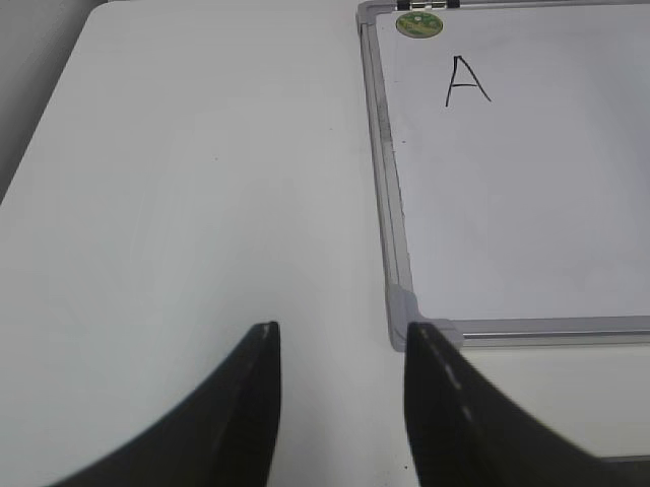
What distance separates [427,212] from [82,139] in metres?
0.342

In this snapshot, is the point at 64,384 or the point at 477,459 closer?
the point at 477,459

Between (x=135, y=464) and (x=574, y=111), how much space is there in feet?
1.746

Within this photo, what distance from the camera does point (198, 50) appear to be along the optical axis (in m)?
0.585

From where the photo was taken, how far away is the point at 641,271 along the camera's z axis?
388mm

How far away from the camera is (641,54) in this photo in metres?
0.553

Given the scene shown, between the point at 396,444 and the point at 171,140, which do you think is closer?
the point at 396,444

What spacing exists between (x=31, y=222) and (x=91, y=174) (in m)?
0.067

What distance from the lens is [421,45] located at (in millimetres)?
573

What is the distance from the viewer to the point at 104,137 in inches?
19.62

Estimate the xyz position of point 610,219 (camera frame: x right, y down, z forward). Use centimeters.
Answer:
(23.7, -0.6, 41.8)

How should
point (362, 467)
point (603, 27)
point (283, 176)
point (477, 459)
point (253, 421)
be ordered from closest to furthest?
point (477, 459)
point (253, 421)
point (362, 467)
point (283, 176)
point (603, 27)

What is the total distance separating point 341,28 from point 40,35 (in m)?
0.346

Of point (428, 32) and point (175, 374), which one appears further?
point (428, 32)

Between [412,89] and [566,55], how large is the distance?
181 millimetres

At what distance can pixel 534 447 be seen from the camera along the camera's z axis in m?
0.070

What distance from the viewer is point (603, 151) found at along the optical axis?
1.527 ft

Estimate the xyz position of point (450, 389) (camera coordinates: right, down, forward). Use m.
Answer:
(0.022, 0.028, 0.086)

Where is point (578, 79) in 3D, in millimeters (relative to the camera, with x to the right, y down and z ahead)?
(266, -155, 529)

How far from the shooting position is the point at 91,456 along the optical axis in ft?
1.051

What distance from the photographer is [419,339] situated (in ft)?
0.347

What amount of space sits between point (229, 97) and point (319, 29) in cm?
15.6

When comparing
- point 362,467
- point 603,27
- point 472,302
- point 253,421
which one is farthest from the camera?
point 603,27
